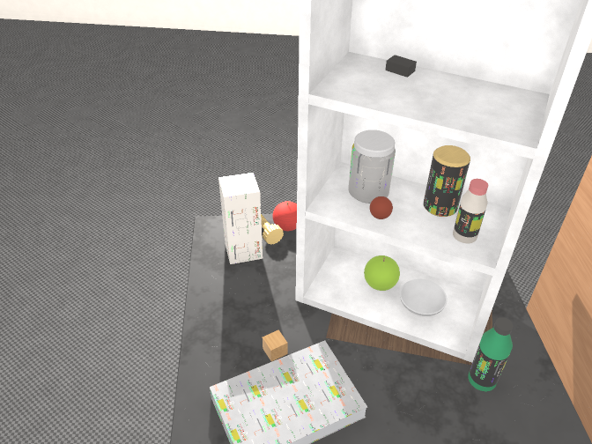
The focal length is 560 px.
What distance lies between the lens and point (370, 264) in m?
1.195

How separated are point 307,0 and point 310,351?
2.082 feet

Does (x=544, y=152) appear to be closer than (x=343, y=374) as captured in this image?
Yes

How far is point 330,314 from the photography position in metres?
1.193

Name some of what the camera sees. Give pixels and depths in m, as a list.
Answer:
- book [289, 400]: 0.999 m
- bottle [471, 212]: 0.938 m
- cube [275, 345]: 1.087 m

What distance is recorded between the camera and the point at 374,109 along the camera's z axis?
854mm

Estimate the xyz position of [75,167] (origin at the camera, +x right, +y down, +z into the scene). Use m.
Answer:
(-1.034, -0.254, 2.658)

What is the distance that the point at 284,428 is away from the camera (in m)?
0.958

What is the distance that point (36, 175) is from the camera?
260.8 centimetres

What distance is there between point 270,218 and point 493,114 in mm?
711

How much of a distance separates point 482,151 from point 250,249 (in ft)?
1.841

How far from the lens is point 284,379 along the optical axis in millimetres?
1032

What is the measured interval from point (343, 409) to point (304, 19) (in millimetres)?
655

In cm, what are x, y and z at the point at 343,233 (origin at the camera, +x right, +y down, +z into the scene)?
(11.0, 2.6, 129.2)

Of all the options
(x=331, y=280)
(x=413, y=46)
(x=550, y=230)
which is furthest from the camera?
(x=550, y=230)

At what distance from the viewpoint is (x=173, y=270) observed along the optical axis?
2.157 metres

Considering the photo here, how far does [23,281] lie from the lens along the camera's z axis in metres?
2.111

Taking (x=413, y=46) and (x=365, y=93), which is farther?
(x=413, y=46)
